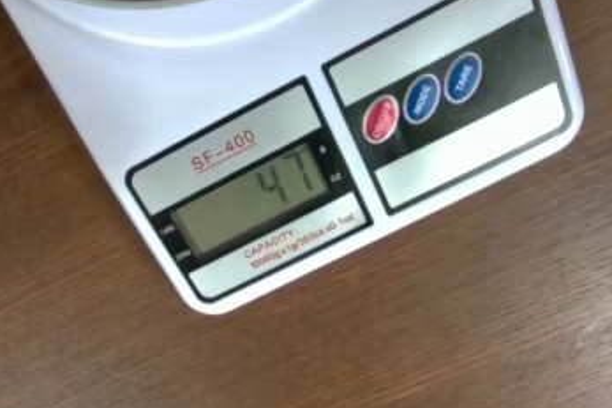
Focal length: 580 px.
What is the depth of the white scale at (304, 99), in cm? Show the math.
True size ≈ 16.4 cm
Edge pixels: (80, 130), (575, 130)
Size in the image = 575 - 80 = 495 px
Depth = focal length * true size / size in the image = 580 * 16.4 / 495 = 19.2 cm
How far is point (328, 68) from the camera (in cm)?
18.1
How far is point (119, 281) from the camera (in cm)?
22.4
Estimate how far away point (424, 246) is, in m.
0.218
